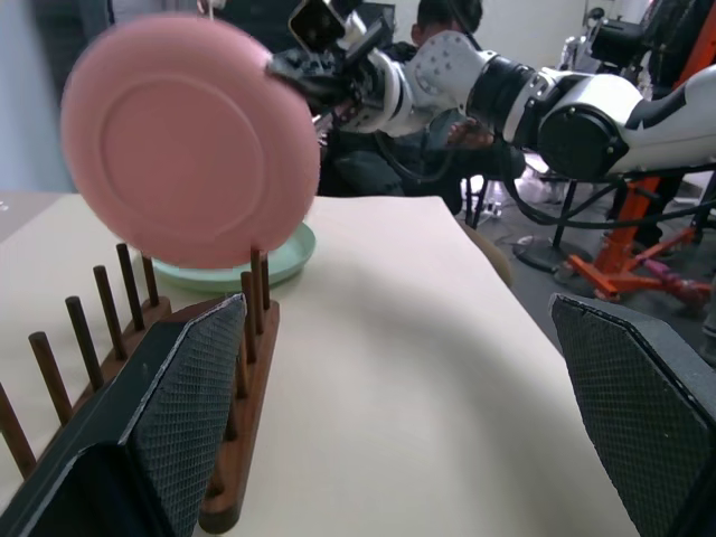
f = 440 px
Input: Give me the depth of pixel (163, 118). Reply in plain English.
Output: Pixel (163, 118) lies at roughly 29.4 centimetres from the camera.
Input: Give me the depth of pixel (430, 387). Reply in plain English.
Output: Pixel (430, 387) lies at roughly 35.2 centimetres from the camera.
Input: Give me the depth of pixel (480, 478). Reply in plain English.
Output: Pixel (480, 478) lies at roughly 28.0 centimetres from the camera.
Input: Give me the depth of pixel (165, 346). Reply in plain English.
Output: Pixel (165, 346) lies at roughly 7.0 centimetres from the camera.
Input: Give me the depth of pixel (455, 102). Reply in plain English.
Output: Pixel (455, 102) lies at roughly 41.2 centimetres from the camera.
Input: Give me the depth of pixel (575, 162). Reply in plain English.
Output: Pixel (575, 162) lies at roughly 33.7 centimetres from the camera.
